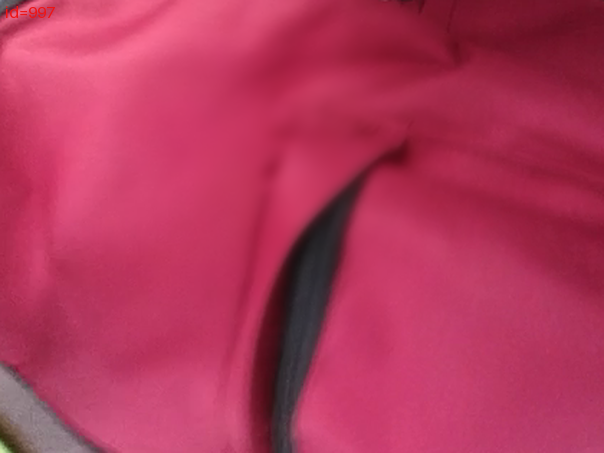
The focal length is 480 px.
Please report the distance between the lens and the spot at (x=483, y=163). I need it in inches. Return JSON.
{"result_in": 4.9}
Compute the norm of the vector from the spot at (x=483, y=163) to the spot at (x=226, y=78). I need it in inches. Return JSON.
{"result_in": 3.1}
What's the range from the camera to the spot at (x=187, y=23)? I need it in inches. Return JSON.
{"result_in": 5.3}
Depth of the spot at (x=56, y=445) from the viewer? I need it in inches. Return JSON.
{"result_in": 17.3}
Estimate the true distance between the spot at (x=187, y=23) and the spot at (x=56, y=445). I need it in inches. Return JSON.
{"result_in": 18.9}
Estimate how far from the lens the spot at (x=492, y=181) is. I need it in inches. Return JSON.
{"result_in": 4.8}
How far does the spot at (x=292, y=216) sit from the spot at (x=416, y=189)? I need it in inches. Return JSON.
{"result_in": 1.5}
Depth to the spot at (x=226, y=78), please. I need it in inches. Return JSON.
{"result_in": 5.5}
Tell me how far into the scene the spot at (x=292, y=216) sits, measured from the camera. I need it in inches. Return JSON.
{"result_in": 5.6}
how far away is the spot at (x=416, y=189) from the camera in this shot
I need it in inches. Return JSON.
{"result_in": 4.9}
